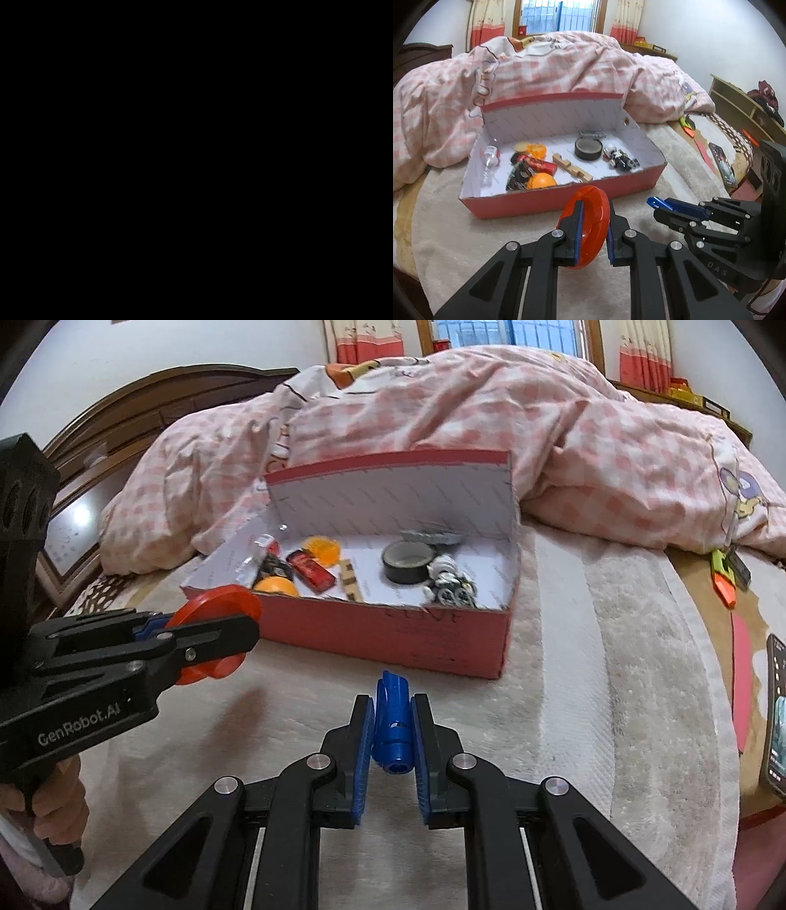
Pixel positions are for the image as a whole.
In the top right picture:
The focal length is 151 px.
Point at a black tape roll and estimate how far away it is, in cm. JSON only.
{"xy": [587, 148], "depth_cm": 25.4}
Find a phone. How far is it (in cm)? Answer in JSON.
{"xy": [722, 164], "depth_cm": 32.7}
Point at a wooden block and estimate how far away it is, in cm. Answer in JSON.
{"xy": [572, 167], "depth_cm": 23.0}
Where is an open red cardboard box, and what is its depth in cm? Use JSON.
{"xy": [520, 204], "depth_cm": 15.5}
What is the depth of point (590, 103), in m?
0.270
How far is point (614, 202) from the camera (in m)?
0.205
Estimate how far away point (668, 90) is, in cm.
36.3
